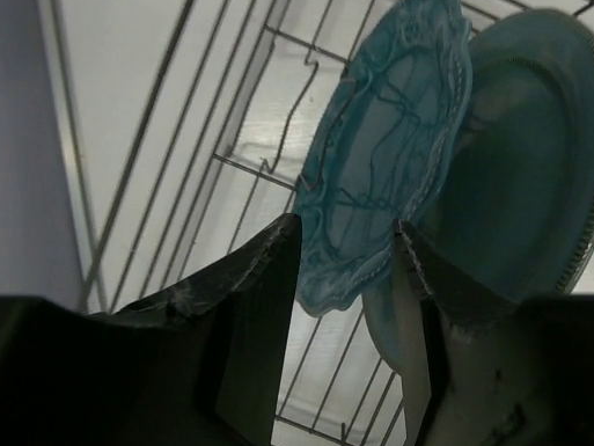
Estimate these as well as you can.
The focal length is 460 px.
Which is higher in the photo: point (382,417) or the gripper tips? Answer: the gripper tips
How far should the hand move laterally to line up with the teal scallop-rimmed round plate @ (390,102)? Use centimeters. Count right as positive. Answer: +2.4
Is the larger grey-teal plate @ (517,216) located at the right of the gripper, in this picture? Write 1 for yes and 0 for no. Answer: 1
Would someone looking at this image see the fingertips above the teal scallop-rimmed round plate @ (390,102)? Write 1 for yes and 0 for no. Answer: 0
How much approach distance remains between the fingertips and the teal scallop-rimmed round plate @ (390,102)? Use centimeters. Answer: 14.5
